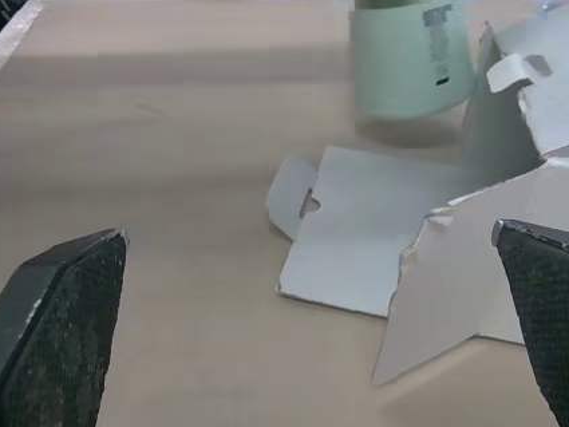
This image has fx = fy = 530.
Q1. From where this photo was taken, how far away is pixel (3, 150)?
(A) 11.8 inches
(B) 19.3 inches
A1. (A)

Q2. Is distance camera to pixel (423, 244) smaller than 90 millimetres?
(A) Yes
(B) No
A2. (B)

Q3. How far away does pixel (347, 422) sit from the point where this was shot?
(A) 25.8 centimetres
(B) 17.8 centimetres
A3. (B)

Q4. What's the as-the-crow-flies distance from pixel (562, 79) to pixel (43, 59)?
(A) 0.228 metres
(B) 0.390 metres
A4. (B)

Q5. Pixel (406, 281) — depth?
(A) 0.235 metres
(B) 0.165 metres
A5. (B)

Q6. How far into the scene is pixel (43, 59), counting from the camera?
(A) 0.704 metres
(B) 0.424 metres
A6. (B)

